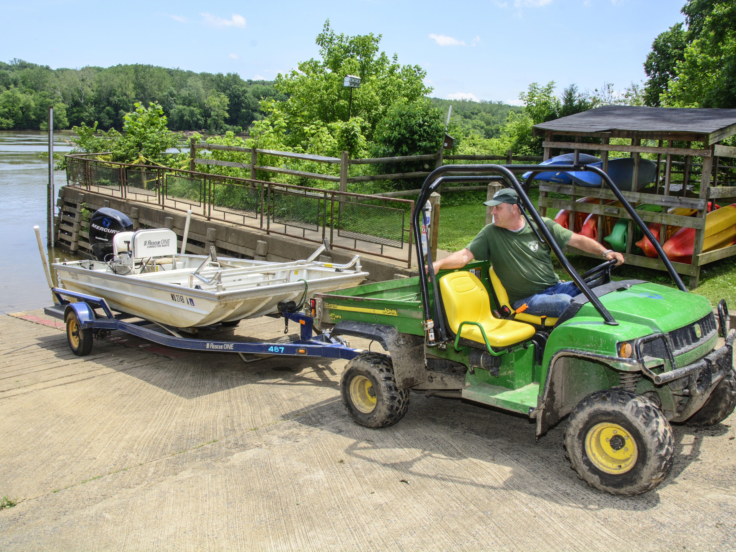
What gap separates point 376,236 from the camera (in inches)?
423

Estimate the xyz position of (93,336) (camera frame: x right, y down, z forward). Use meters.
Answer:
(-3.61, 0.80, 8.09)

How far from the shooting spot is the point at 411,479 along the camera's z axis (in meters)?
4.34

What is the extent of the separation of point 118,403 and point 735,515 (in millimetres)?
5289

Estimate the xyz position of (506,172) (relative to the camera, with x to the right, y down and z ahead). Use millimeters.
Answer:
(947, -707, 4262)

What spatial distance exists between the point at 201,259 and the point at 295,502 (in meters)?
5.93

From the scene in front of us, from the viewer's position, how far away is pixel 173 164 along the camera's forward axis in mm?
21345

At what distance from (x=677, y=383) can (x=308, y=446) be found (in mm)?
2730

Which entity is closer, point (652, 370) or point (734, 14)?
point (652, 370)

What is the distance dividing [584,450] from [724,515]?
85 centimetres

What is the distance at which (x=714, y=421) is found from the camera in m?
4.89

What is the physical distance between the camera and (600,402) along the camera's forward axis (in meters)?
3.95

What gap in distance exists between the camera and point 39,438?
5313 mm

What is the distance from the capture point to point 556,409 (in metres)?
4.34

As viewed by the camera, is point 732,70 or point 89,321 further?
point 732,70

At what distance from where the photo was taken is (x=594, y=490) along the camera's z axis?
407 centimetres

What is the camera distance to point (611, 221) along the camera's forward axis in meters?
10.0

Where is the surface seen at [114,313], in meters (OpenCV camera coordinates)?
(-3.75, 0.56, 9.12)

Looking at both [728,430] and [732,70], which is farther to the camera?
[732,70]

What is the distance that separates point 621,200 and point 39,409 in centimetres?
560

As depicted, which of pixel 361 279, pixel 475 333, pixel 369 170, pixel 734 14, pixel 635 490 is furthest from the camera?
pixel 369 170

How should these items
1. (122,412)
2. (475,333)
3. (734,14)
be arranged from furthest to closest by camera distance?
(734,14) > (122,412) > (475,333)

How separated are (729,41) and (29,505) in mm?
21635
